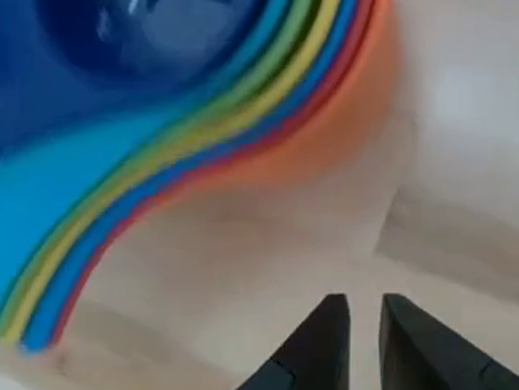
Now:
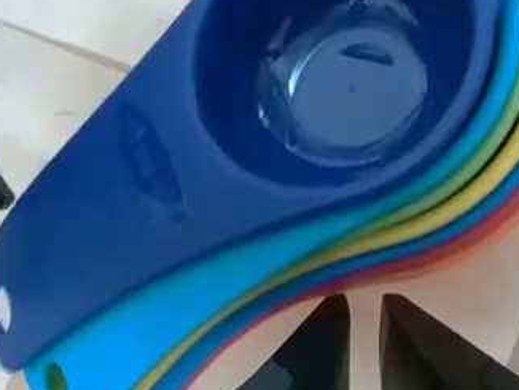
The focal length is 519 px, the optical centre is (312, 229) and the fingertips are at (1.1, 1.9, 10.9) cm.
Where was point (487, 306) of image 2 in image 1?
[352, 205]
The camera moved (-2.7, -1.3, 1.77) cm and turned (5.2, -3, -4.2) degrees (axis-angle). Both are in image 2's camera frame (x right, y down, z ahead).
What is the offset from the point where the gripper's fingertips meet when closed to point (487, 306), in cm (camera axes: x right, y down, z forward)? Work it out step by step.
Match in image 1: (352, 205)
Lens distortion: small
With the camera's turn undone = (352, 205) rotated by (-5.2, 3, 4.2) degrees = (379, 256)
Parallax in x = 379 - 487 = -108 px
Pixels from centre = 379 - 312 = 67 px
Depth = (focal length * move right - pixels from centre * move ahead) / parallax = (519 * (-2.7) - 67 * 1.77) / (-108) = (-1401.3 - 118.59) / (-108) = -1519.89 / (-108) = 14.1 cm
Right of the camera = (x - centre x) * depth / focal length = (487 - 312) * 14.1 / 519 = 4.8 cm
Down from the camera = (y - centre y) * depth / focal length = (306 - 229) * 14.1 / 519 = 2.1 cm
From the fingertips = (right, down, depth) - fingertips = (4.8, 2.1, 14.1) - (1.1, 1.9, 10.9) = (3.7, 0.2, 3.2) cm
If I closed now, would that point be between the fingertips? no
